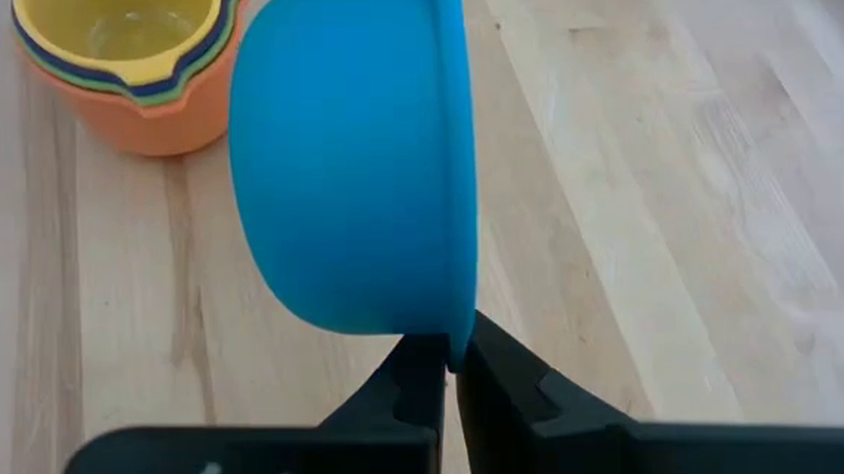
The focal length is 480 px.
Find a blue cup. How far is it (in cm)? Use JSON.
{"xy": [352, 143], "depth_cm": 7.5}
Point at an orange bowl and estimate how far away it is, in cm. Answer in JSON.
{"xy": [168, 128], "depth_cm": 19.4}
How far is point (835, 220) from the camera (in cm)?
27.1
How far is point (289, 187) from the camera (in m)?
0.078
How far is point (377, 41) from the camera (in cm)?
7.5
